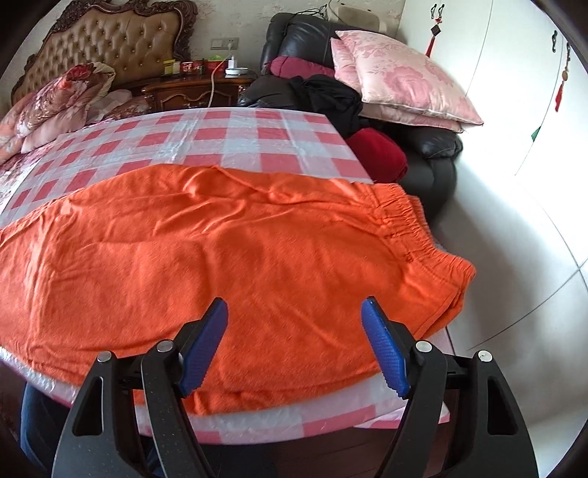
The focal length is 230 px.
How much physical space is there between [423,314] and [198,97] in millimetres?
1196

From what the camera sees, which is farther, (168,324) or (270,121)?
(270,121)

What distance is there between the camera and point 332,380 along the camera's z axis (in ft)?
0.427

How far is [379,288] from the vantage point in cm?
18.1

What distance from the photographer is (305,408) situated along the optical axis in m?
0.130

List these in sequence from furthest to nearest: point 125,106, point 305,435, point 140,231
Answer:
1. point 125,106
2. point 140,231
3. point 305,435

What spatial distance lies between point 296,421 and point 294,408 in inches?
0.43

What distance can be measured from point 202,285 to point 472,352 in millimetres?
1037

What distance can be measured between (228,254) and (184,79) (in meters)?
1.202

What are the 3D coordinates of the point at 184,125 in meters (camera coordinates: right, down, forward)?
(-0.222, -0.239, 0.366)

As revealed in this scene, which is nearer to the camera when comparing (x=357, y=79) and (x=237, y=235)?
(x=237, y=235)

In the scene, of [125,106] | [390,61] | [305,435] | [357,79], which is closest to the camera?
[305,435]

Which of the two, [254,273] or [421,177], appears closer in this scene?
[254,273]

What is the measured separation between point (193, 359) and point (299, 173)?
27.0 cm

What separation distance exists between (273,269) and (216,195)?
0.099 meters

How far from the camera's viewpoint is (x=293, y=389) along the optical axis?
0.411 ft

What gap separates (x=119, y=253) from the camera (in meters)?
0.158

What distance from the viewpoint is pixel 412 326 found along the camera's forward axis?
15.7cm

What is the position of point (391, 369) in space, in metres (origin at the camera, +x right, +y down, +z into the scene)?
(0.036, 0.047, 0.072)

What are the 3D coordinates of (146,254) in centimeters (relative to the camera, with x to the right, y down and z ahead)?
(-12.7, 0.8, 16.1)

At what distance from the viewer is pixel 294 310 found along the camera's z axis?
15.8cm

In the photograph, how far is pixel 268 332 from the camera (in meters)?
0.144

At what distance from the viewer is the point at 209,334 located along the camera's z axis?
85 mm
